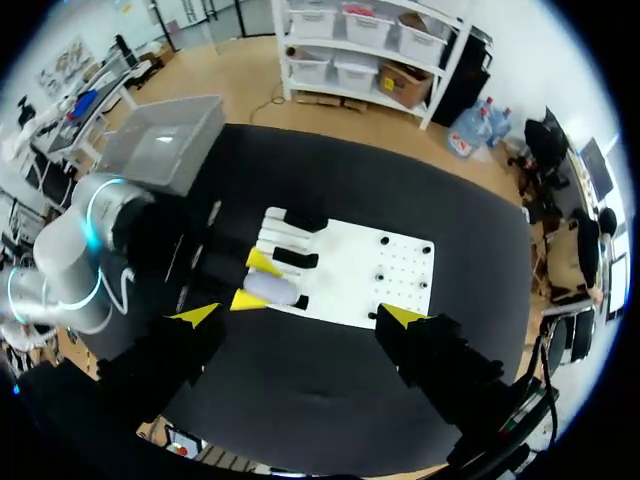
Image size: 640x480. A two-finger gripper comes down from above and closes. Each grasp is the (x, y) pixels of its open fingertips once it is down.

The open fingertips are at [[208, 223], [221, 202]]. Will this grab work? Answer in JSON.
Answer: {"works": false, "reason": "slips"}

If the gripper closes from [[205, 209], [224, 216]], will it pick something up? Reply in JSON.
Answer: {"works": true}

